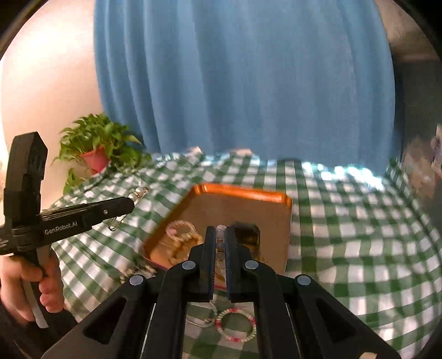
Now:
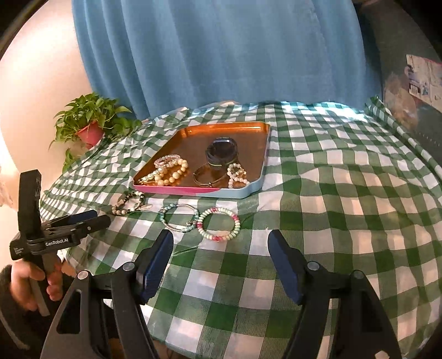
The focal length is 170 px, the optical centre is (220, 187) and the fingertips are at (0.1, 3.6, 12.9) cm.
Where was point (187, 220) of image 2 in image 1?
[206, 315]
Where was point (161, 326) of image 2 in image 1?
out of view
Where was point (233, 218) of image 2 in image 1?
[251, 321]
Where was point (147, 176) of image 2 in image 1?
[158, 248]
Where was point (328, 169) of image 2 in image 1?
[344, 267]
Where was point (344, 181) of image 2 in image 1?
[356, 280]
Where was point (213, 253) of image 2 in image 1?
[231, 350]
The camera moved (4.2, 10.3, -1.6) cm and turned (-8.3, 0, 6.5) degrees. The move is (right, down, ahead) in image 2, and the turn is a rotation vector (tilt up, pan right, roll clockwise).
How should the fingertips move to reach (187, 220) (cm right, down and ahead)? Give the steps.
In image 1: (206, 315)
Lens distortion: too large to triangulate
Depth ≈ 22.3 cm
Right of the camera = (x − centre x) × depth / focal length = (187 − 220) × 22.3 / 170 = -4.3 cm
Down from the camera = (y − centre y) × depth / focal length = (220 − 187) × 22.3 / 170 = 4.3 cm
From the fingertips = (right, down, depth) − fingertips = (-4.3, 4.3, 22.3) − (0.1, 3.6, 12.9) = (-4.4, 0.7, 9.4) cm
Is that point where the fingertips would close? no
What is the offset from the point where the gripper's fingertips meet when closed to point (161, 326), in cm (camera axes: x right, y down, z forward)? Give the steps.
In image 1: out of view, so can't triangulate
Depth ≈ 11.8 cm
Right of the camera ≈ -5.7 cm
Down from the camera ≈ 13.6 cm
From the fingertips = (right, down, depth) − fingertips = (-5.7, 13.6, 11.8) − (0.1, 3.6, 12.9) = (-5.8, 10.0, -1.1) cm
Is that point where the fingertips would close? no
